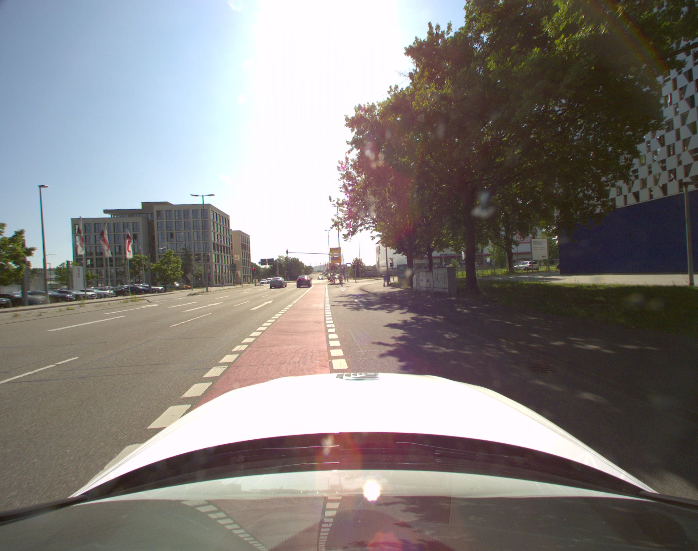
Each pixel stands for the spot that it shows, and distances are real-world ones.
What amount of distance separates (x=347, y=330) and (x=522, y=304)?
686cm

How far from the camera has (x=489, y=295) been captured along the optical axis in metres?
12.2

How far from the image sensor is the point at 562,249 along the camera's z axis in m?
23.8

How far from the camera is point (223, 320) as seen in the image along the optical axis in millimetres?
9310

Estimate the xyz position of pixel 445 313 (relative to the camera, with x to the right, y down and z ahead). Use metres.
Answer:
(3.20, 1.35, 9.12)

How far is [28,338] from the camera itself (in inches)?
276

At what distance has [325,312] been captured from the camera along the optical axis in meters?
10.9

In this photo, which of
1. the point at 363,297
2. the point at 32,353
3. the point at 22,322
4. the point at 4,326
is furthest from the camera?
the point at 363,297

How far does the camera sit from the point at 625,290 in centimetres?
1020

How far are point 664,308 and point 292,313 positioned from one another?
11.5 m

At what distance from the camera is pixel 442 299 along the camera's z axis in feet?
43.1

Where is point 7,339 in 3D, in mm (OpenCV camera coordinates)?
(-9242, 1726, 6964)

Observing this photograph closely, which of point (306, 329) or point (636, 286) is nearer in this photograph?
point (306, 329)

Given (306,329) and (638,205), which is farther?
(638,205)

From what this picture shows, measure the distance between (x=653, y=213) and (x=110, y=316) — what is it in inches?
1218

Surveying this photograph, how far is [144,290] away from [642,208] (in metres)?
56.5

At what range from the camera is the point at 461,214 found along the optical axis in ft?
42.3

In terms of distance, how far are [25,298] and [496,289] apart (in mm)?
38380

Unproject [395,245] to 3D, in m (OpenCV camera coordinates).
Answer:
(4.13, -2.76, 25.99)

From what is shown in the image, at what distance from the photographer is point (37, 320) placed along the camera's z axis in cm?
1041

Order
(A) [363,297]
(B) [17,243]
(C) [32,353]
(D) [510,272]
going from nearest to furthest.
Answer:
(C) [32,353]
(A) [363,297]
(B) [17,243]
(D) [510,272]

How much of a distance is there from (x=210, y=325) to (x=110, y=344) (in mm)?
2498
